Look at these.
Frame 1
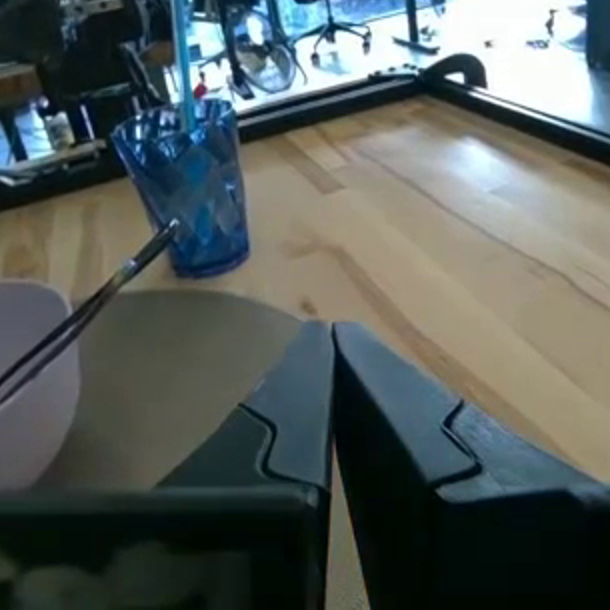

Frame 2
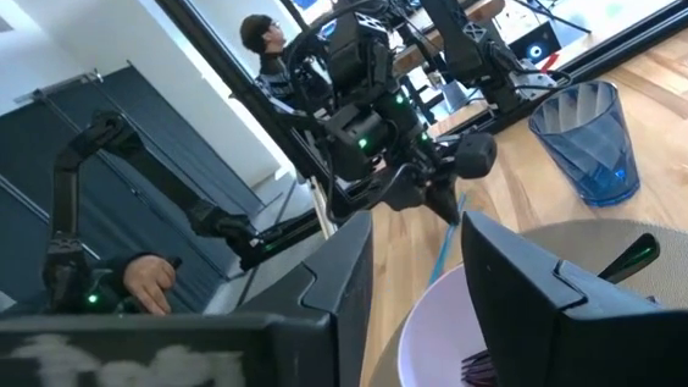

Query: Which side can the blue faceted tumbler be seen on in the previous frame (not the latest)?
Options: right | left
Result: left
